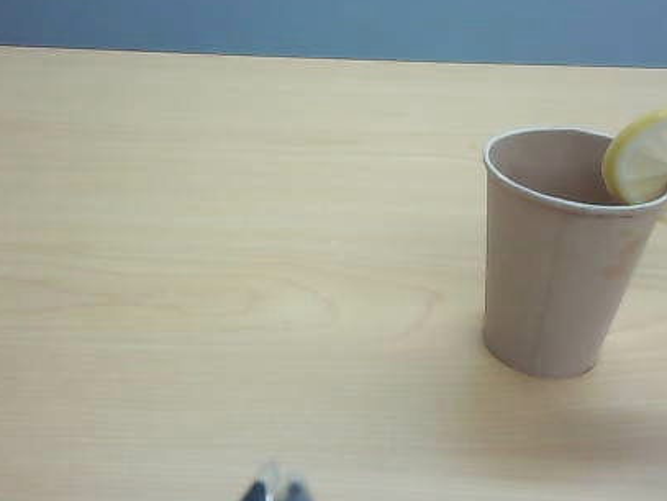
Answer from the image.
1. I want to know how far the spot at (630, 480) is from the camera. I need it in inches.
11.3 in
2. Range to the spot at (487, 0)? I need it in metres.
0.676 m
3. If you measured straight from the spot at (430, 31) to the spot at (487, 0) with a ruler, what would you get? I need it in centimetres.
5.9 cm
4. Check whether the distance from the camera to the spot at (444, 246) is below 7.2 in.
no
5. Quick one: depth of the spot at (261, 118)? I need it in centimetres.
57.6 cm
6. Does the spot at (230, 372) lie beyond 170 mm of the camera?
yes
